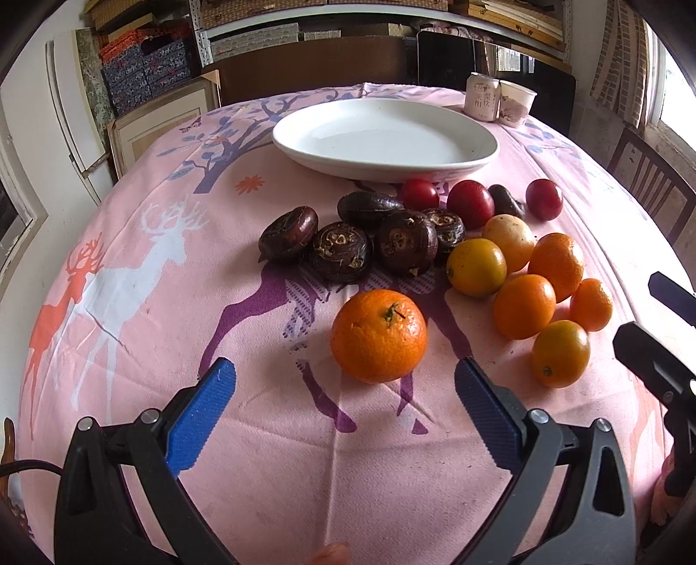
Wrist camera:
Query: Sweeping a vertical line from the image's left edge toward its right, would it reach the paper cup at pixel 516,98 before the small orange mandarin at pixel 380,328?
Result: No
Query: Discarding the one that sits higher in the picture, which of the paper cup or the small orange mandarin at pixel 380,328 is kept?
Result: The small orange mandarin
Query: To approach the paper cup from the side away from the small orange mandarin at pixel 380,328, do I come in from the right or left, in the camera view?
Result: Right
Query: Which of the paper cup or the small orange mandarin at pixel 380,328 could a straight wire from the camera reach using the shorter length?
Result: The small orange mandarin
